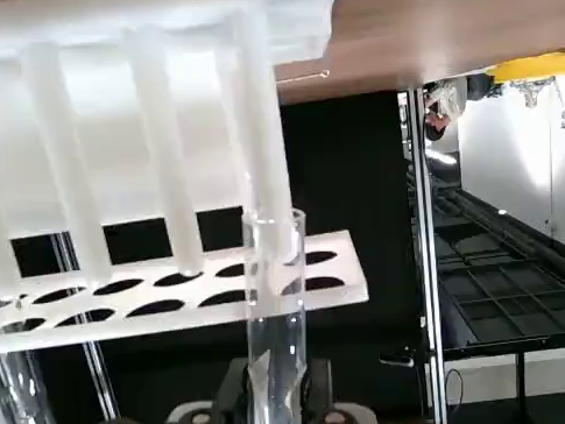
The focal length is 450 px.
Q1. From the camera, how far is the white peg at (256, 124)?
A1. 11.8 cm

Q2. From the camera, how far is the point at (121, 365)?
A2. 157.6 cm

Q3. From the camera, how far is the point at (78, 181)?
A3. 12.7 cm

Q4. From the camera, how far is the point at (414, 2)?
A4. 17.0 cm

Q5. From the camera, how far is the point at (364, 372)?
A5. 151.7 cm

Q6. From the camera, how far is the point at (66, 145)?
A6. 12.5 cm

